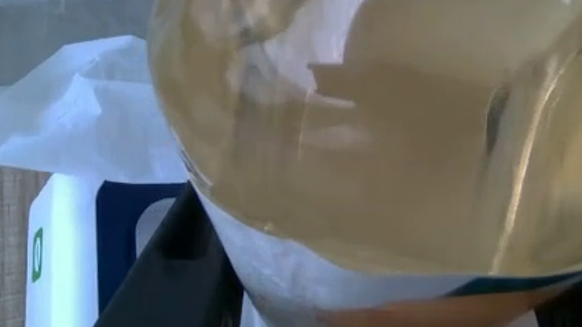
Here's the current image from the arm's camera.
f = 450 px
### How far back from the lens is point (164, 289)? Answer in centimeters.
7.6 centimeters

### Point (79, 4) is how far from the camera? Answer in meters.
0.235 meters

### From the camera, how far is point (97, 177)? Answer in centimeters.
14.0 centimeters

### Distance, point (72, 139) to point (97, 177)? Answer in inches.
0.5 inches

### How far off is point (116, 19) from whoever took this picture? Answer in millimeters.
246 millimeters

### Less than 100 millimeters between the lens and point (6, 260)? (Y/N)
N

